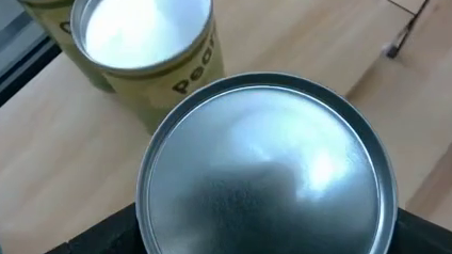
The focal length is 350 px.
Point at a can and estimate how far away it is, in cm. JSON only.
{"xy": [265, 199], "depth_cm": 8.7}
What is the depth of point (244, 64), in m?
0.255
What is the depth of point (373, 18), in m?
0.257
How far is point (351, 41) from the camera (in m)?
0.253
